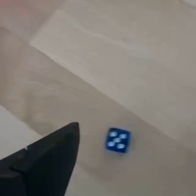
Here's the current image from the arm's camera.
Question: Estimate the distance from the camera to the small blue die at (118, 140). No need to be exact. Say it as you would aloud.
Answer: five inches

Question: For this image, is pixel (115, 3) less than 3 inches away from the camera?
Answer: no

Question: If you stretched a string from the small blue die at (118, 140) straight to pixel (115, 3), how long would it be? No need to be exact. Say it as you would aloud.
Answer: four inches

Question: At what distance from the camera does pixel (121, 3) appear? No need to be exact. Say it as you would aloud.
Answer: six inches

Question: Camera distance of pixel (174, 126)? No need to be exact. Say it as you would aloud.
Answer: five inches

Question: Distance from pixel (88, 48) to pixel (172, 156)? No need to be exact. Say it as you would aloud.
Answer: four inches

